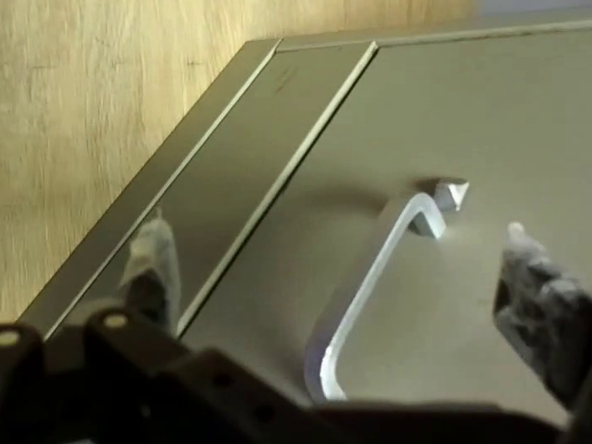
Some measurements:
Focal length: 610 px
The bottom drawer seen at <556, 120> appears at a camera distance of 300 millimeters.
The bottom drawer seen at <556, 120> lies at a distance from the surface at <165, 146> of about 259 millimeters.
Looking through the camera, the handle seen at <363, 279> is about 247 millimeters away.
As the crow flies, the handle seen at <363, 279> to the metal stub seen at <451, 195> is 66 millimeters.
The offset in depth of the surface at <165, 146> relative to the metal stub seen at <451, 195> is 161 millimeters.
Along the optical axis, the surface at <347, 111> lies beyond the surface at <454, 131> by 52 millimeters.
